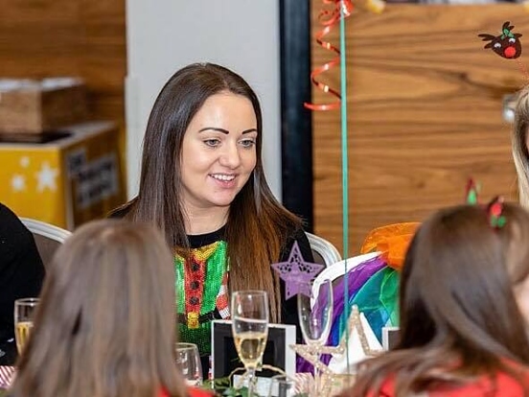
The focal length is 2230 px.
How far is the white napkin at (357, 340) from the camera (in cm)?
385.1
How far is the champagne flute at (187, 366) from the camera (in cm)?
381.6
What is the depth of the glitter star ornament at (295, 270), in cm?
384.7
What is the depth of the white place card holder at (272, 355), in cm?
381.6
